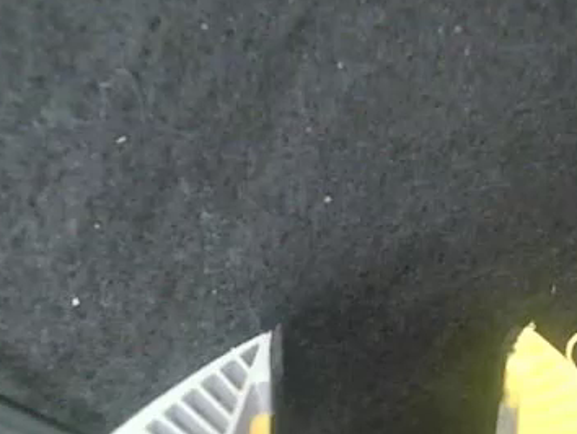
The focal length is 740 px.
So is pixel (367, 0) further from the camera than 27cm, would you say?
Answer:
no
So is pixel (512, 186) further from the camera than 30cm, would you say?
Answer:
no
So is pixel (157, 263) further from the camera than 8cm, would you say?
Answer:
yes
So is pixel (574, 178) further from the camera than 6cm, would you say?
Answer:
yes
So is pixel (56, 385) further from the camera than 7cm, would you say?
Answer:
yes
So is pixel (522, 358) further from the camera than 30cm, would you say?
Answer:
no
